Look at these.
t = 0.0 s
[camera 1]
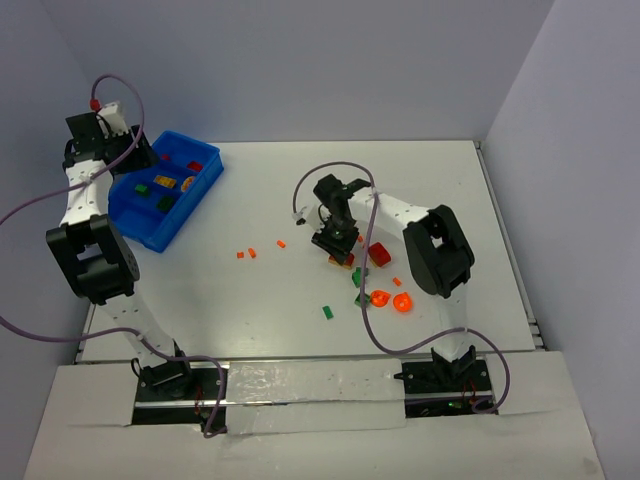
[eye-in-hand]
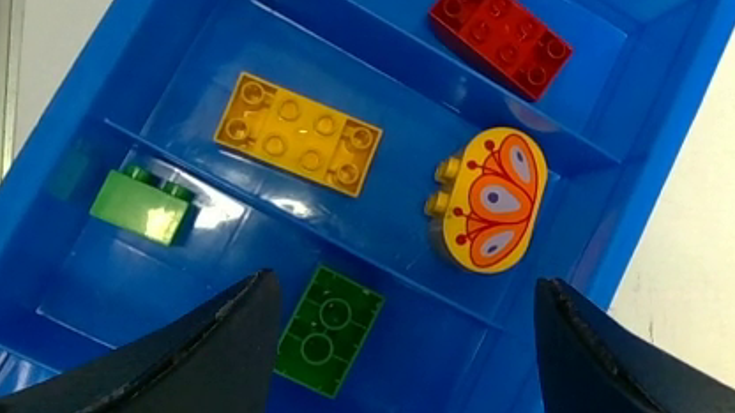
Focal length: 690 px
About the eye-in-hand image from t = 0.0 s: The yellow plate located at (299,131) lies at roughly 28.9 centimetres from the camera.
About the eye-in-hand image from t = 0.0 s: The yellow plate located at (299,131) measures 3.2 centimetres across.
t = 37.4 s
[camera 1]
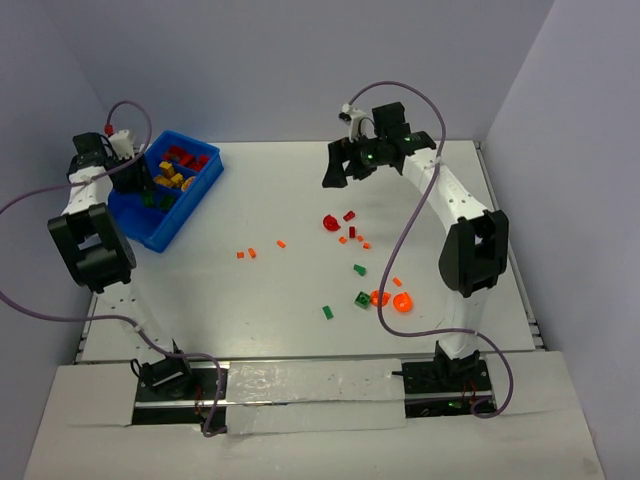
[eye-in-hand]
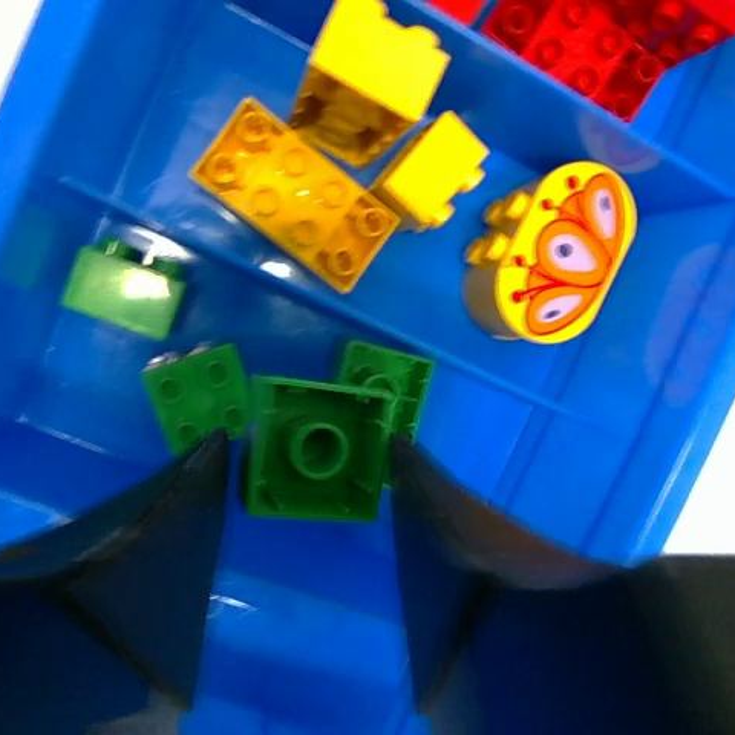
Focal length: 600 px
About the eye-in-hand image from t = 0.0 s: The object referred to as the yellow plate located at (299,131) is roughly 6.5 centimetres long.
